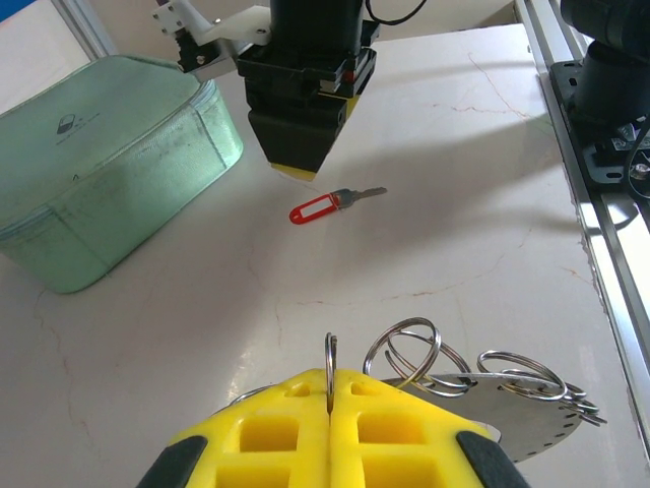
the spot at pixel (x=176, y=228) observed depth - 39.8 centimeters
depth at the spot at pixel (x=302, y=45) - 23.4 centimeters
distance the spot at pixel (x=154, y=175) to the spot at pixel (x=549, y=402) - 36.0 centimeters
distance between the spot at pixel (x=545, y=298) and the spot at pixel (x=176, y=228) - 32.9 centimeters
